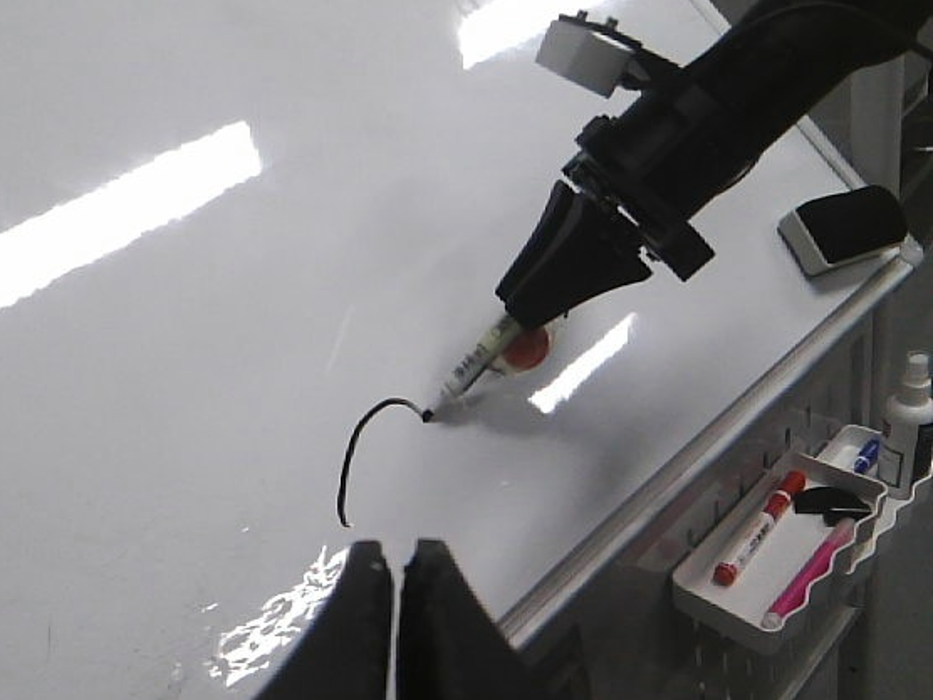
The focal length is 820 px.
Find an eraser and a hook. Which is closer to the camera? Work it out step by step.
Eraser: pixel (849, 227), depth ≈ 65.6 cm
Hook: pixel (356, 435), depth ≈ 45.2 cm
Comparison: 45.2 < 65.6
Closer: hook
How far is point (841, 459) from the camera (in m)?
0.79
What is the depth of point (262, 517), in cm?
41.6
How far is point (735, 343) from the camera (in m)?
0.59
